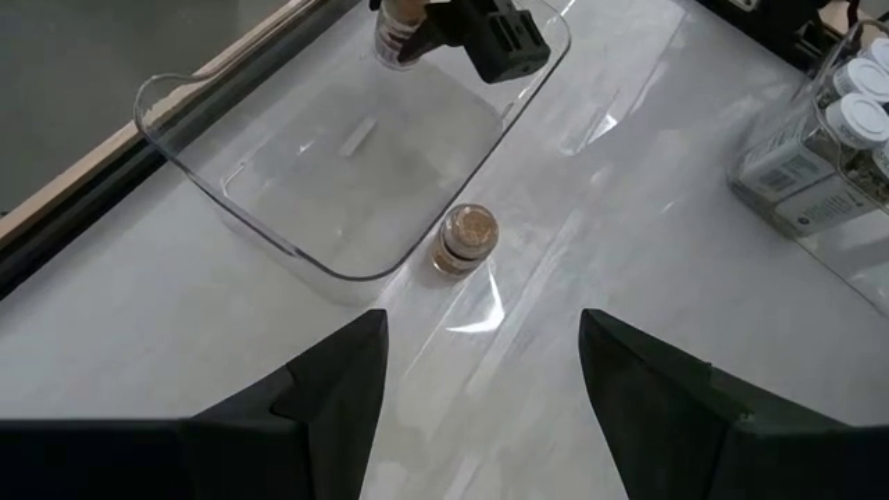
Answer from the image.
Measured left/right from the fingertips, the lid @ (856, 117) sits 308mm right.
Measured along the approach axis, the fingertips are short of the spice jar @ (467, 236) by 193mm.
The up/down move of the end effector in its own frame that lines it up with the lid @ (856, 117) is 37mm up.
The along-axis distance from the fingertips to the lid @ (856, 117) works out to 268mm.
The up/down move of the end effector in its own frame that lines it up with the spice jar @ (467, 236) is 37mm down.
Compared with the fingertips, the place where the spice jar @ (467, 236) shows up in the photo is higher.
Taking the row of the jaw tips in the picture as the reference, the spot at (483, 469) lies below it.
